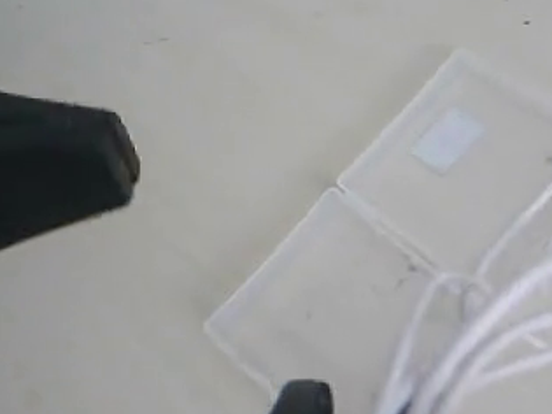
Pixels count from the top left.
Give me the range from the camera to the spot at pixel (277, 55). 0.502 m
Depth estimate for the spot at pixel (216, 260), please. 0.455 m
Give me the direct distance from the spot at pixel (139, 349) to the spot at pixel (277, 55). 0.183 m
